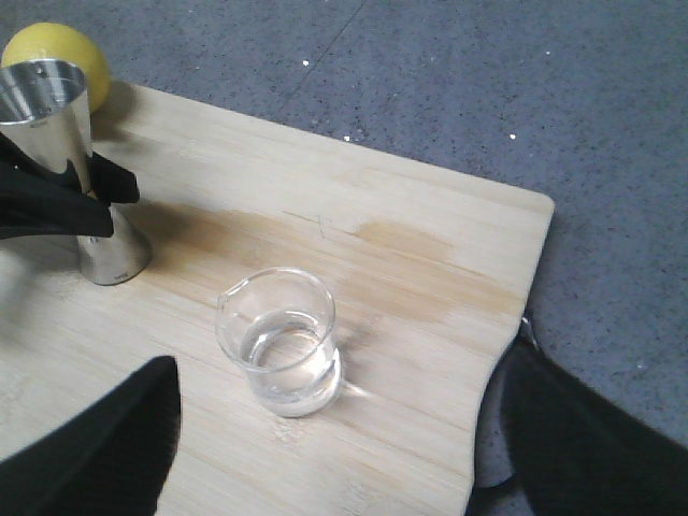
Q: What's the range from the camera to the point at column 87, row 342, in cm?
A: That's 28 centimetres.
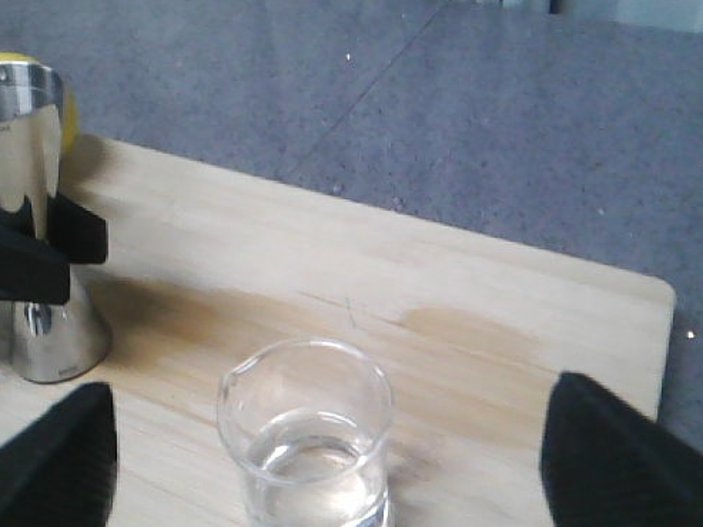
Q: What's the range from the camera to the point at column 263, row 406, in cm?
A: That's 22 centimetres.
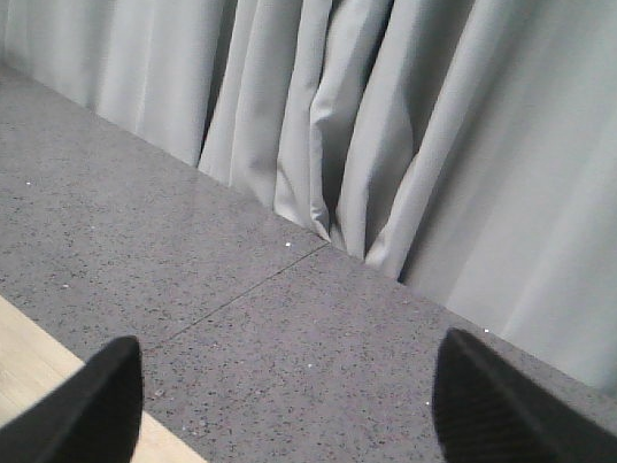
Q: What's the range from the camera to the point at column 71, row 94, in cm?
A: That's 78 centimetres.
